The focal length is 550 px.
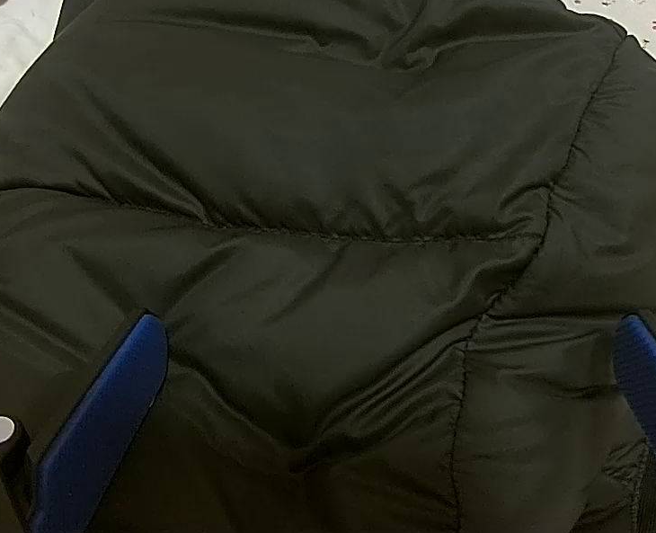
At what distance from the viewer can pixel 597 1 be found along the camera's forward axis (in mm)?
388

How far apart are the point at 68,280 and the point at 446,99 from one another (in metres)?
0.095

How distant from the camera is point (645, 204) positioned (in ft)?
0.345

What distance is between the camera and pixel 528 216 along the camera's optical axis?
0.337 feet

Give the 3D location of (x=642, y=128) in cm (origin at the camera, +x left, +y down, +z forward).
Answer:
(-7.3, -3.0, 11.0)

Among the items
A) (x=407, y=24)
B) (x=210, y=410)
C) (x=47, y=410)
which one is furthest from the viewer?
(x=407, y=24)

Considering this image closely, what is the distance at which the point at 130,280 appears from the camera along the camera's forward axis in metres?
0.114

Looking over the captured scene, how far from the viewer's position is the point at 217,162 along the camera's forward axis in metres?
0.122

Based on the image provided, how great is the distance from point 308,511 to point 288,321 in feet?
0.119

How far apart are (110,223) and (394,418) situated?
7.8 centimetres

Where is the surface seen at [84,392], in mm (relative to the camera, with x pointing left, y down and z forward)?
(40, 22, 83)

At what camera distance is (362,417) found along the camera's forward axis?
0.096 m

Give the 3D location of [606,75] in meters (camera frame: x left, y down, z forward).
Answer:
(-0.067, -0.044, 0.115)

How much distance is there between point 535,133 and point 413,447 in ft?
0.225

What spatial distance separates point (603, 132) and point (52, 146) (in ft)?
0.466

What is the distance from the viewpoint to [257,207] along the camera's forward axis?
11.8cm

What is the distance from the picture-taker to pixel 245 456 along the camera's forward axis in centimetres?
9.8

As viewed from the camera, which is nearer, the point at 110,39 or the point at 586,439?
the point at 586,439

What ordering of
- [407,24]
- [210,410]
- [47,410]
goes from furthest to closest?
[407,24], [210,410], [47,410]

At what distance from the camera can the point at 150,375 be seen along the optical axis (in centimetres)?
9.9

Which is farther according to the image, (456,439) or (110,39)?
(110,39)

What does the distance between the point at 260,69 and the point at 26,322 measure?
8.4cm

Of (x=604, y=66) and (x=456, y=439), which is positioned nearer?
(x=456, y=439)
